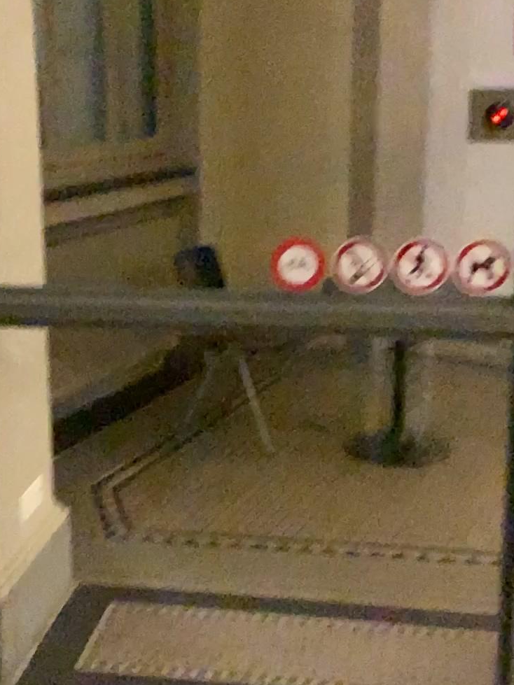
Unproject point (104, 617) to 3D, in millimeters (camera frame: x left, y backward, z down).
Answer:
(455, -3314, 818)

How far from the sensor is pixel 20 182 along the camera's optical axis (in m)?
2.84

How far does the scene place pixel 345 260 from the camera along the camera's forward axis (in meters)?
2.00

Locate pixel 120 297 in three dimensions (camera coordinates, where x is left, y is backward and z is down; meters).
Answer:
(0.26, -2.12, -0.09)

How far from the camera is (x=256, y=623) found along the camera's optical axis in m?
3.23

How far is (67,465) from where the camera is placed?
15.0ft

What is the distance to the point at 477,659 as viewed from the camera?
295 cm

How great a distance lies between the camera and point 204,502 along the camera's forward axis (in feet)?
13.2

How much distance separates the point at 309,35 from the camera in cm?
196

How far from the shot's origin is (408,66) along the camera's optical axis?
1.94 metres

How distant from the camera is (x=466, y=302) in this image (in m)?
2.00

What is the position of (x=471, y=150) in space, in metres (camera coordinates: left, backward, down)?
(-0.37, -1.96, -0.34)
